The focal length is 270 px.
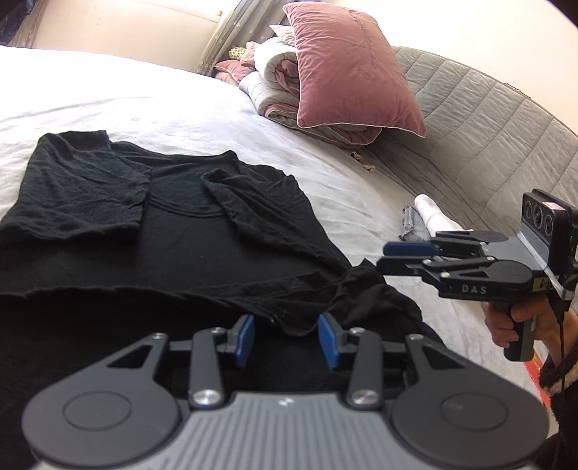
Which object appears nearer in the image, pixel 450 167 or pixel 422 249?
pixel 422 249

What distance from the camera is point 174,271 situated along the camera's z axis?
0.174m

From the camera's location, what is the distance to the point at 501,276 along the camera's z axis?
0.532 feet

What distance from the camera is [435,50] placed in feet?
2.871

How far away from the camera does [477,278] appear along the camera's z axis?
17.1 cm

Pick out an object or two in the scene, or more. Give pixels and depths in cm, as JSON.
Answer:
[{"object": "black T-shirt", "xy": [188, 231], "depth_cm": 21.2}, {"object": "grey padded headboard", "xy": [487, 126], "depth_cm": 69.0}, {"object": "pink pillow", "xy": [350, 68], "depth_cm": 63.9}, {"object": "white roll", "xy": [433, 216], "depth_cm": 47.4}]

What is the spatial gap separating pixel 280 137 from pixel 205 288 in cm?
55.2

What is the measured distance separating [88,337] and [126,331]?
22 mm

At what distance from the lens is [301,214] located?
32.6 cm

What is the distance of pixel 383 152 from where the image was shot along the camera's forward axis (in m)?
0.983

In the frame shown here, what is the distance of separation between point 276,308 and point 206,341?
88 mm

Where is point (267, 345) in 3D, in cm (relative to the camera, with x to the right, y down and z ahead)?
(-1.1, 5.5, 15.8)

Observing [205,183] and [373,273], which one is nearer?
[373,273]

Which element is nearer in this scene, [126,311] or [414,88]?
[126,311]

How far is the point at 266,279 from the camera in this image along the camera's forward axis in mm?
215

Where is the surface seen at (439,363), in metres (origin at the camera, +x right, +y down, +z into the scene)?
(0.053, 0.037, 0.077)

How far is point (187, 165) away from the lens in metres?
0.298

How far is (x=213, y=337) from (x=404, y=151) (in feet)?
3.420
